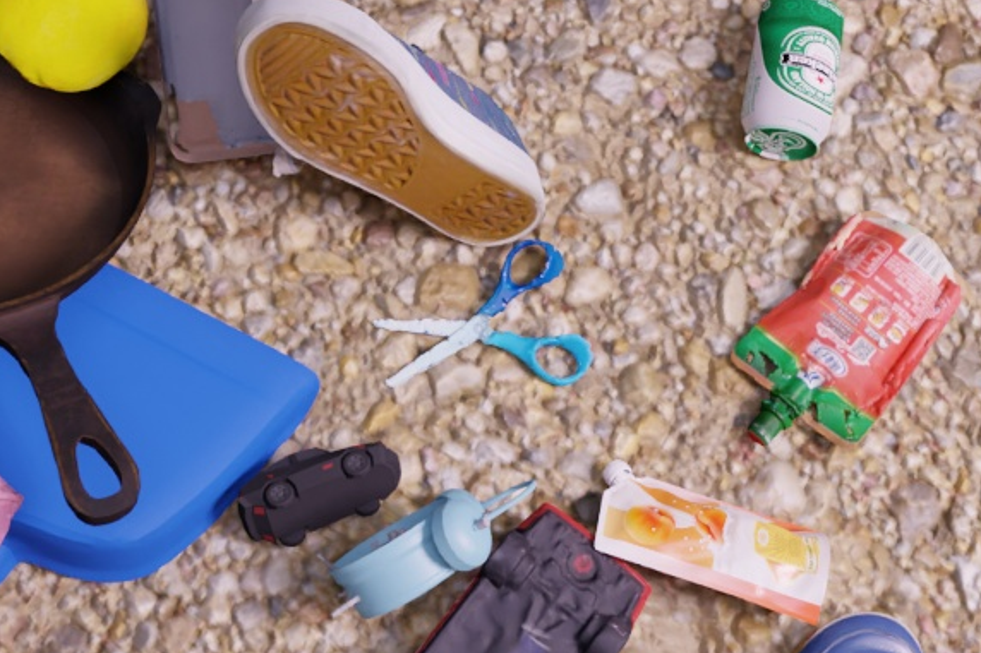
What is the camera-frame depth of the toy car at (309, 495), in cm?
86.2
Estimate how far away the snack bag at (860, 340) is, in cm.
90.4
